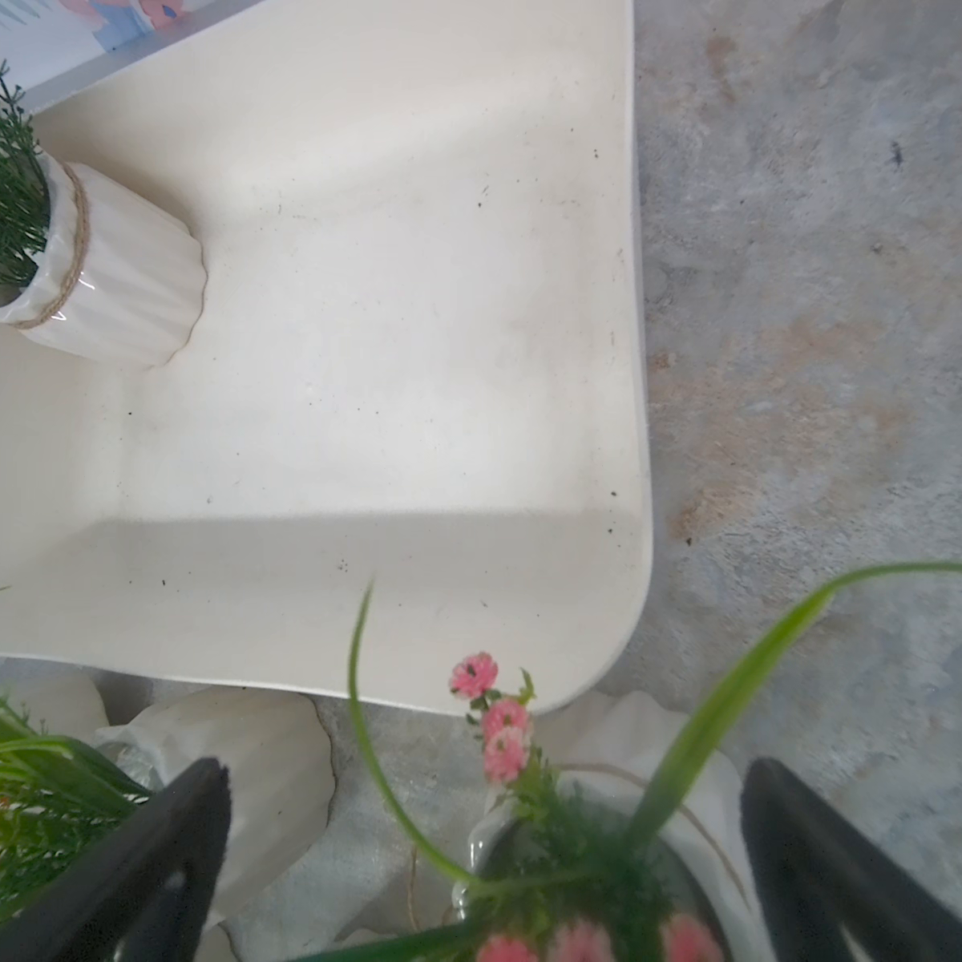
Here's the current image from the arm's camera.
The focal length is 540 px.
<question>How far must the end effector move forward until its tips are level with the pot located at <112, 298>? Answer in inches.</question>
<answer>8.7 inches</answer>
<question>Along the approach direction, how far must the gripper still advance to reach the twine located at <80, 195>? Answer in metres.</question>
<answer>0.220 metres</answer>
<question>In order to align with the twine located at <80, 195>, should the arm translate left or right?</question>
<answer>left</answer>
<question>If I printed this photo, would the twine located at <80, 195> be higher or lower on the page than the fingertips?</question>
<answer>higher</answer>
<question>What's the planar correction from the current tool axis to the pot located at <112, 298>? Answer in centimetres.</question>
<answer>19.7 centimetres left, 4.3 centimetres up</answer>
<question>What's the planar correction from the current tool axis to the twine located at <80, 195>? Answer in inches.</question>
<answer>7.8 inches left, 3.4 inches up</answer>
